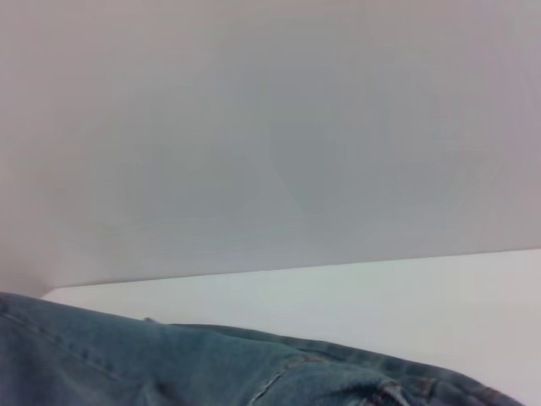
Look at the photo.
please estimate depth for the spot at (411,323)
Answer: 0.390 m
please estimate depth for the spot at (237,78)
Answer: 0.445 m
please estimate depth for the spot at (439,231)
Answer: 0.436 m
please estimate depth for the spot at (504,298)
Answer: 0.367 m
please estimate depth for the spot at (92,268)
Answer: 0.775 m
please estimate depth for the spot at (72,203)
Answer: 0.693 m
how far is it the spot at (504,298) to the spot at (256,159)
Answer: 0.243 m
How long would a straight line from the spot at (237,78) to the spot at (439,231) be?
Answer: 0.217 m
